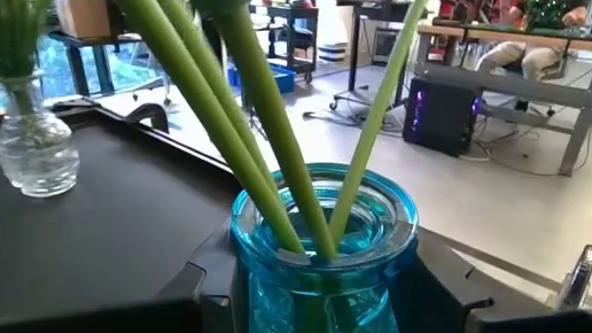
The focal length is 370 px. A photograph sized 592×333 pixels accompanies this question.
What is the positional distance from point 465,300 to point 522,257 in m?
2.15

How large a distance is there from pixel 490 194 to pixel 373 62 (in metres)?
3.52

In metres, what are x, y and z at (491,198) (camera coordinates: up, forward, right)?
(-0.205, 2.380, 1.265)

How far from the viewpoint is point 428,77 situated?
299.2 centimetres

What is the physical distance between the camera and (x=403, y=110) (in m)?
3.77

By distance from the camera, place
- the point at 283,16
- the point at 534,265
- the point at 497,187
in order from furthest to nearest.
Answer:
the point at 283,16 > the point at 497,187 > the point at 534,265

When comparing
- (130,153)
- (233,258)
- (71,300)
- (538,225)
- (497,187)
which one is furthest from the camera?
(497,187)

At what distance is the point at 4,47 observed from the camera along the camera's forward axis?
0.37 meters

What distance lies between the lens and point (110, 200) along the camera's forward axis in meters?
0.44

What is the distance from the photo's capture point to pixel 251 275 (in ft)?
0.23

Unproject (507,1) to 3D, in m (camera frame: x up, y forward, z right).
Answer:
(1.193, 2.688, 1.535)

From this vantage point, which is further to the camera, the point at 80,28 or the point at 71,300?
the point at 80,28

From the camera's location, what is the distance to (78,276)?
0.32 meters

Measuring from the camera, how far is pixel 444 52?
10.733 ft

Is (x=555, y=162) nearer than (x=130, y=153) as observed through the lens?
No

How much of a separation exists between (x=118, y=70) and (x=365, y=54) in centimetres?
335.6

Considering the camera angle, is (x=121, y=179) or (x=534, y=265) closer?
(x=121, y=179)

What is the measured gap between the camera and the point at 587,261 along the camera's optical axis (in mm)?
270

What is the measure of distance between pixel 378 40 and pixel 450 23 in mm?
2744

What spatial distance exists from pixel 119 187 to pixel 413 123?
2.95 meters

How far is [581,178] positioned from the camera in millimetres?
2642

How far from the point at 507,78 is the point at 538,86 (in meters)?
0.22

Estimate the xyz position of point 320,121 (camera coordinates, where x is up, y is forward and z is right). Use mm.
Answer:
(418, 3485, 230)
